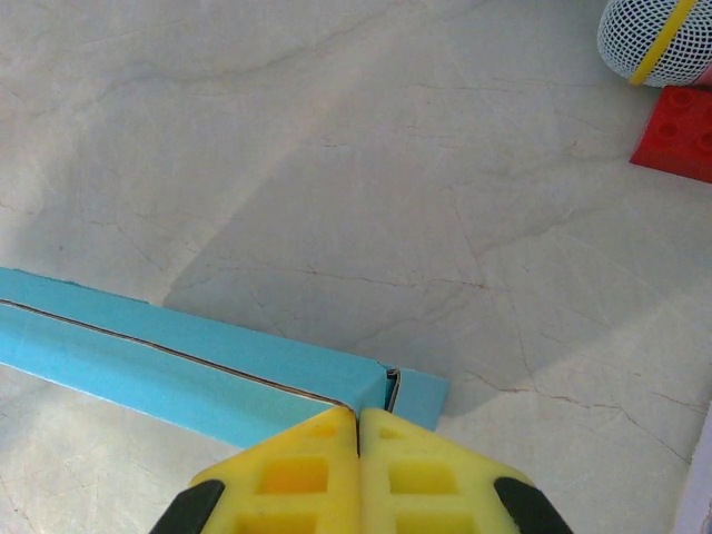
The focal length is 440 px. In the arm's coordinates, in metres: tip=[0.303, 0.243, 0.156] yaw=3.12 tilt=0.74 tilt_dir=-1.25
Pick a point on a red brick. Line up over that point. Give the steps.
Red brick: pixel (679, 134)
Going straight down, the gripper lands at: (434, 398)
Error right in the picture ≈ 0.117 m
Error up in the picture ≈ 0.114 m
Picture right, in the arm's axes = (cos(yaw), sin(yaw)) = (cos(3.12), sin(3.12)) = (-1.000, 0.022)
Picture up, in the arm's axes = (-sin(yaw), cos(yaw)) = (-0.022, -1.000)
Move = error right × picture right + error up × picture up = 0.117 × (-1.000, 0.022) + 0.114 × (-0.022, -1.000) = (-0.120, -0.111) m
Goal = tip + move = (0.303, 0.243) + (-0.120, -0.111) = (0.183, 0.132) m
Length of the move = √((-0.120)² + (-0.111)²) = 0.163 m
Lined up before moving (within 0.02 m)? 0.163 ≥ 0.02, so no
